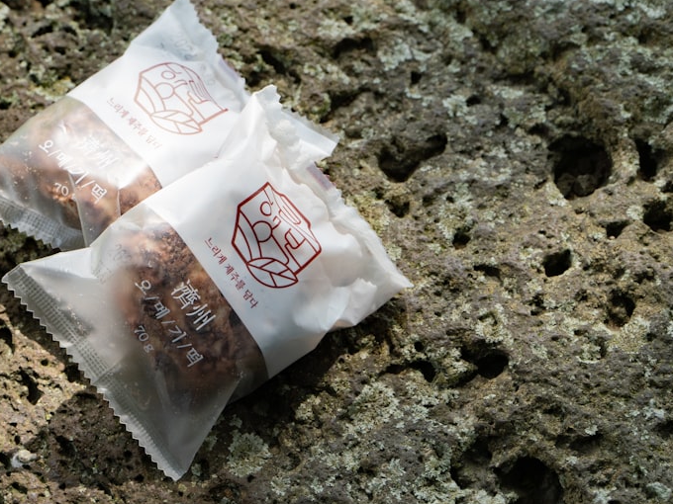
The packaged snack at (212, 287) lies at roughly 47.1 cm from the camera.
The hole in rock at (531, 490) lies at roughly 48.4 cm from the camera.
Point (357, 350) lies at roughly 50.0 cm from the camera.
